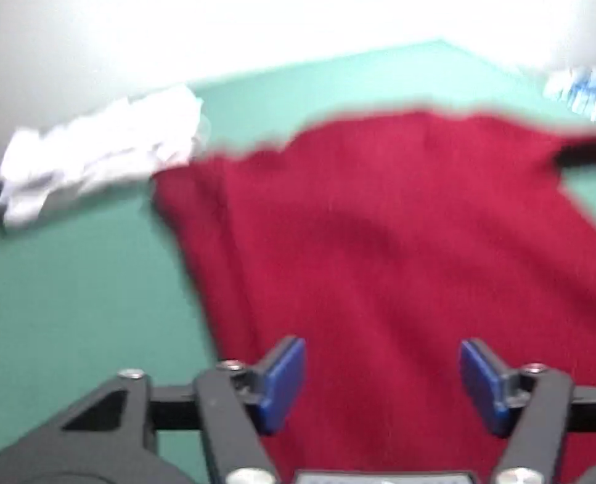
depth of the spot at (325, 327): 11 in
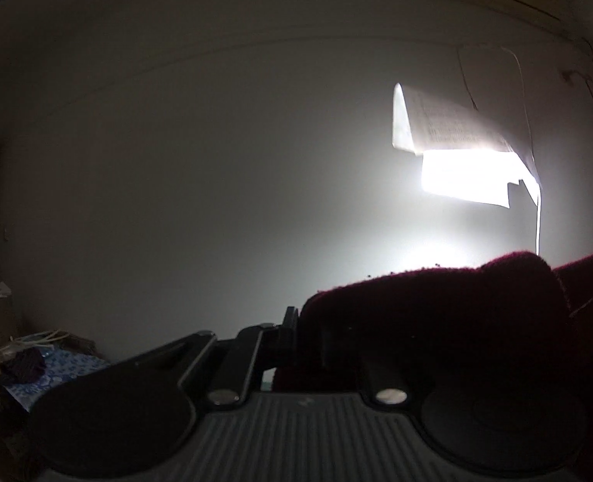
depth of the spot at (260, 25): 30 in
